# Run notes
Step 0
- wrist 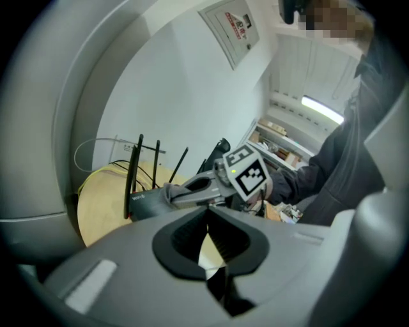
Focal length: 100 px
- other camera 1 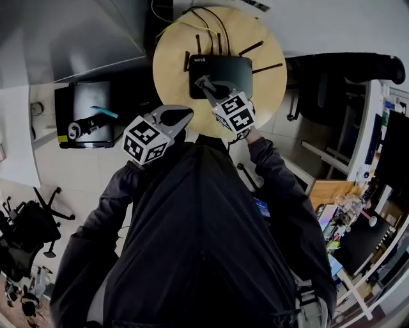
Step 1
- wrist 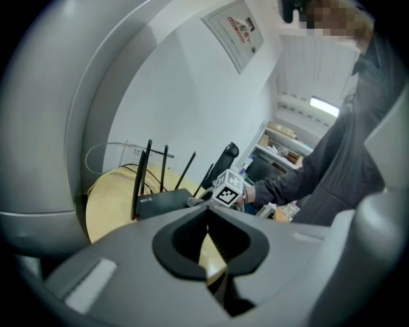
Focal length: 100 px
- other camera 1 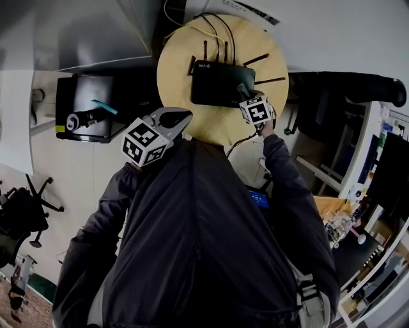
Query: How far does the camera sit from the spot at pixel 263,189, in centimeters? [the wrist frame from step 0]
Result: Approx. 18.8 cm
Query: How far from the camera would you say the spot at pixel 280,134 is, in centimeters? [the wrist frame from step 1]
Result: Approx. 132.7 cm
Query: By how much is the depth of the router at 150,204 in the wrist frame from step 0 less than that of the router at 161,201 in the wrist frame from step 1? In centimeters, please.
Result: 4.0 cm
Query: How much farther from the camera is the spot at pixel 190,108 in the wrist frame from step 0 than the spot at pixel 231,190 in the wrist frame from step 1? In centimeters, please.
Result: 26.6 cm
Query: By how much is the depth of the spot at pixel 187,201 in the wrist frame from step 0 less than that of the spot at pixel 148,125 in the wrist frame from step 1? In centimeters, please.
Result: 25.7 cm
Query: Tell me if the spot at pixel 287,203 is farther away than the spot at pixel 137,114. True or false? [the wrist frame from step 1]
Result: False
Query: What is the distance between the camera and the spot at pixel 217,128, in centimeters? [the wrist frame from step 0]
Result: Approx. 77.2 cm
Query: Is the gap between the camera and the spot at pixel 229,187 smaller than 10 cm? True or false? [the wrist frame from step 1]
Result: False
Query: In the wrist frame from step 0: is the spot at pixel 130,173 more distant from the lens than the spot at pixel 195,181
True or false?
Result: False
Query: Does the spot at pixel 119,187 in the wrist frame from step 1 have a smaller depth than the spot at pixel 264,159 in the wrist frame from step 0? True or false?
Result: True
